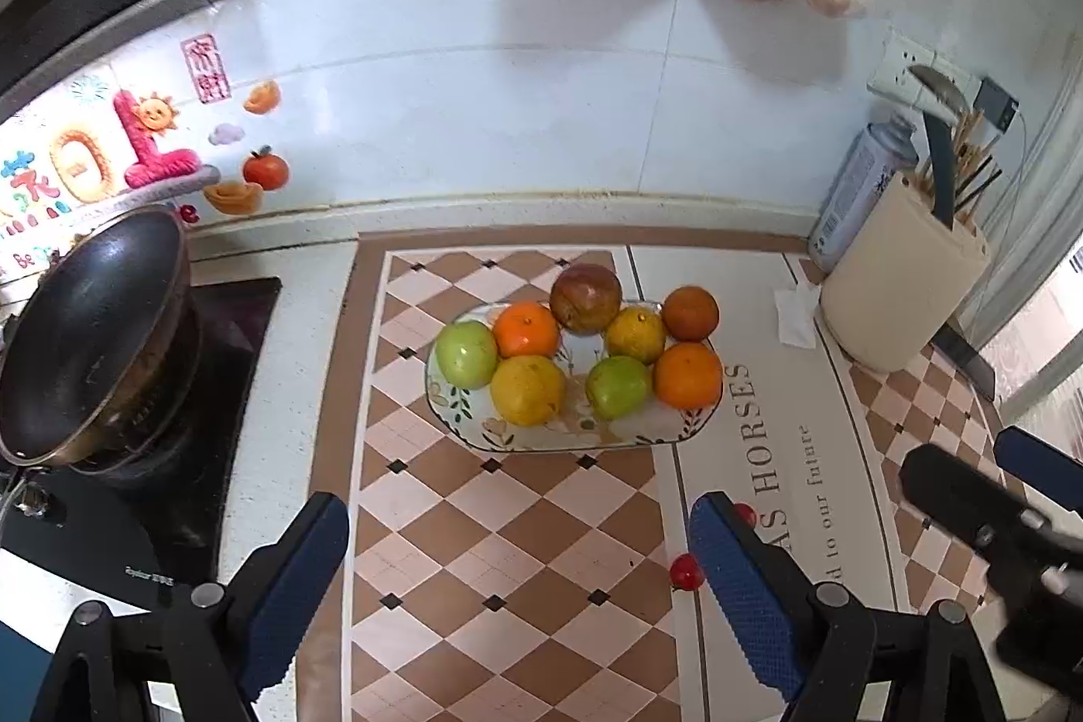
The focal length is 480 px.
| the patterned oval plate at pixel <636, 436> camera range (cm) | 41 |
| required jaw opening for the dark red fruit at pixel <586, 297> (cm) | 7 |
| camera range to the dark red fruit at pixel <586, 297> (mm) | 420 |
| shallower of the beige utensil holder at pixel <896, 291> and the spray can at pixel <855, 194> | beige utensil holder |
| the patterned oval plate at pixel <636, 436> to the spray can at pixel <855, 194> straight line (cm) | 42 |
